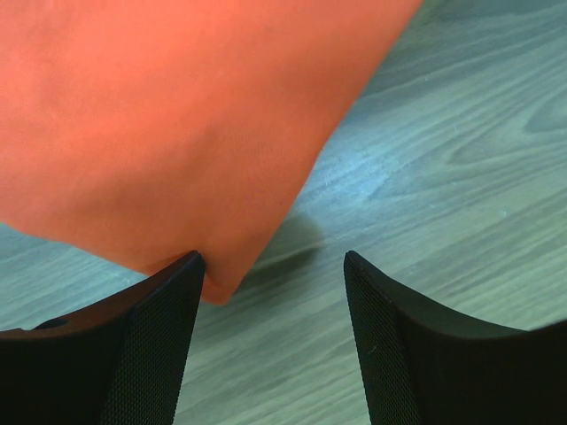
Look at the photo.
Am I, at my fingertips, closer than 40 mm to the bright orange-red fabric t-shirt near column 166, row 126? no
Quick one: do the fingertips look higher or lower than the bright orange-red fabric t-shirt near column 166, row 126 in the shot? lower
